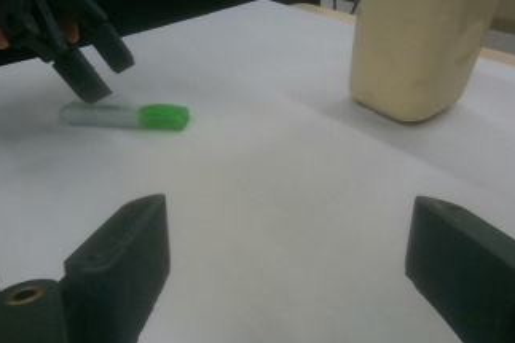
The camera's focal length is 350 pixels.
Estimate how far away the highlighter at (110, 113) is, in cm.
33.3
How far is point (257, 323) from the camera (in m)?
0.173
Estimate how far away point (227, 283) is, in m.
0.191
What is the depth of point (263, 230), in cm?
21.8
